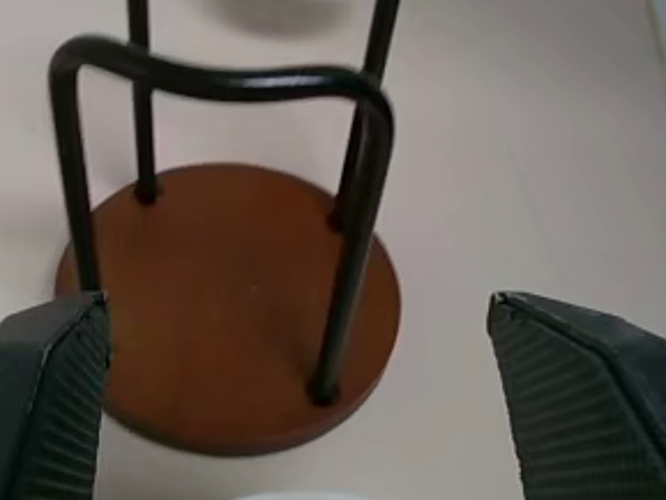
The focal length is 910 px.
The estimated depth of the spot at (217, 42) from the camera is 34.9cm.
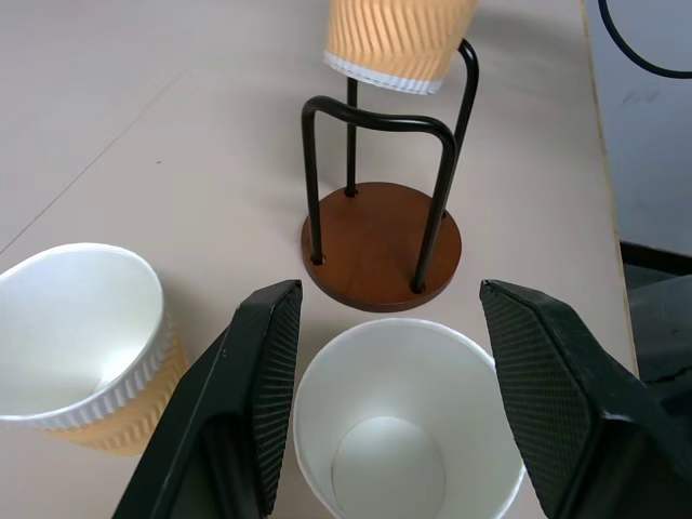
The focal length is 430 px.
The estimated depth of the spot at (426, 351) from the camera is 16.6cm.
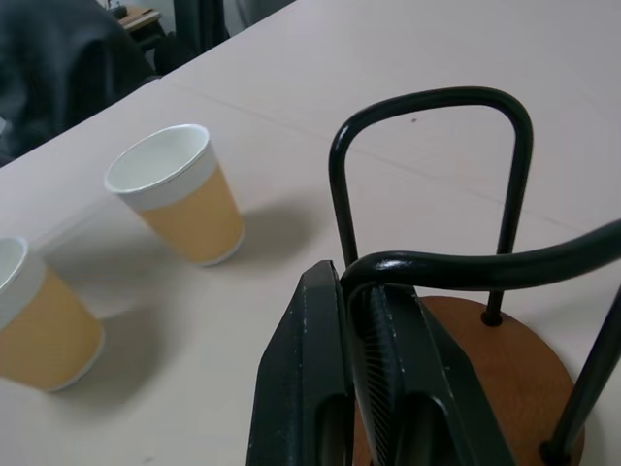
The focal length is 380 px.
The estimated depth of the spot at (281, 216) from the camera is 31.1cm.
